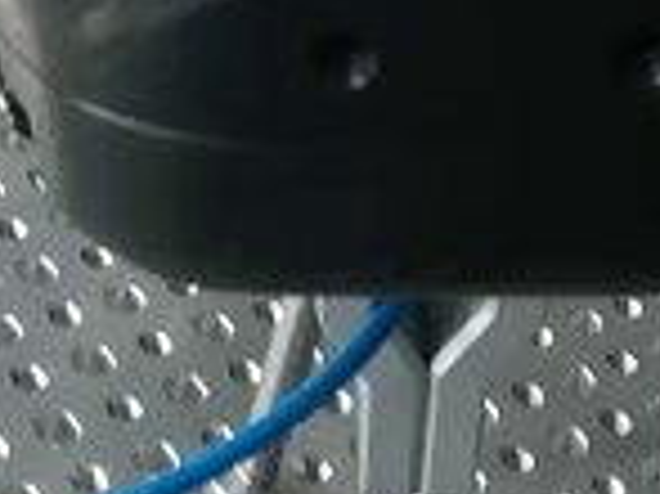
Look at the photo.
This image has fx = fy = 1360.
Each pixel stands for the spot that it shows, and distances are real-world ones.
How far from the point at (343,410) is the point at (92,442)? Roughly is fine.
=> ~5 centimeters
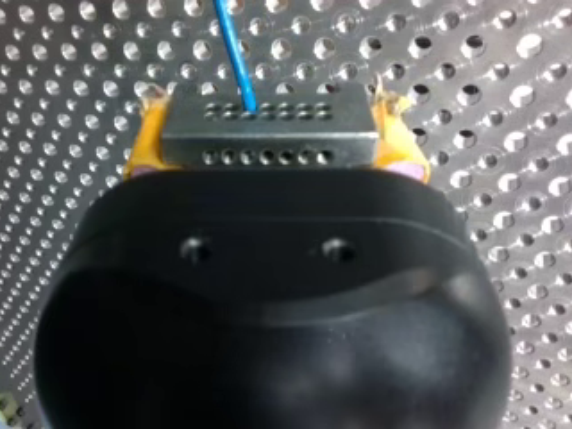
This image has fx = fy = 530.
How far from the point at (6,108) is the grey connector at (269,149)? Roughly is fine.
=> ~27 centimeters
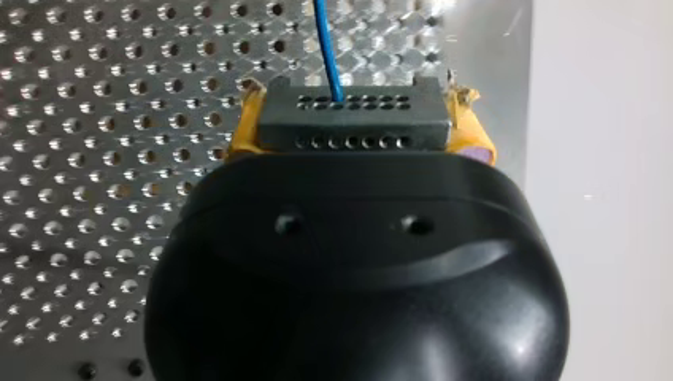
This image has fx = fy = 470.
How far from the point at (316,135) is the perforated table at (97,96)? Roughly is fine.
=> ~21 centimeters
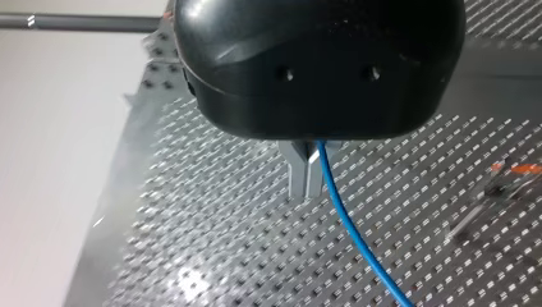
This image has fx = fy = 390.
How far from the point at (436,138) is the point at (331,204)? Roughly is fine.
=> ~15 centimeters
